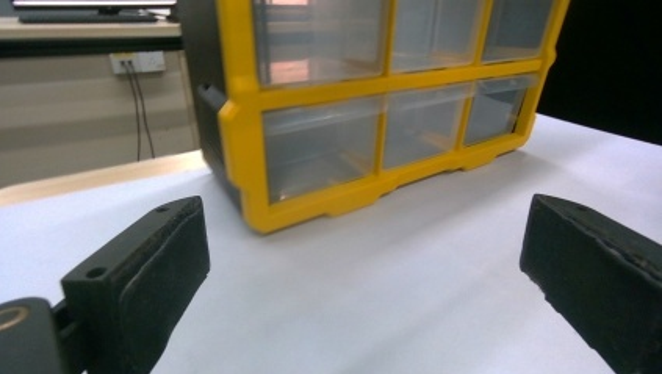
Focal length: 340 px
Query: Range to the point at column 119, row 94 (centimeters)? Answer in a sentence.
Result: From the viewpoint of this photo, the point at column 119, row 94 is 123.3 centimeters away.
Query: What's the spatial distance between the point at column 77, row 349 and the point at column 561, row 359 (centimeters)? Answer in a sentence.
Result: The Euclidean distance from the point at column 77, row 349 to the point at column 561, row 359 measures 24.4 centimeters.
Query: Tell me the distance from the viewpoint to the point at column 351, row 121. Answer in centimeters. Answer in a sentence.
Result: The point at column 351, row 121 lies at roughly 30.0 centimeters from the camera.
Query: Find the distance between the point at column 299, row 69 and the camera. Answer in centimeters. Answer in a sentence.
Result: The point at column 299, row 69 has a depth from the camera of 25.1 centimeters.
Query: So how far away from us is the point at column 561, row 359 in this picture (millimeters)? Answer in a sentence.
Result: Looking through the camera, the point at column 561, row 359 is about 202 millimeters away.
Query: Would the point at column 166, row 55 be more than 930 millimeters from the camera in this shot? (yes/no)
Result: yes
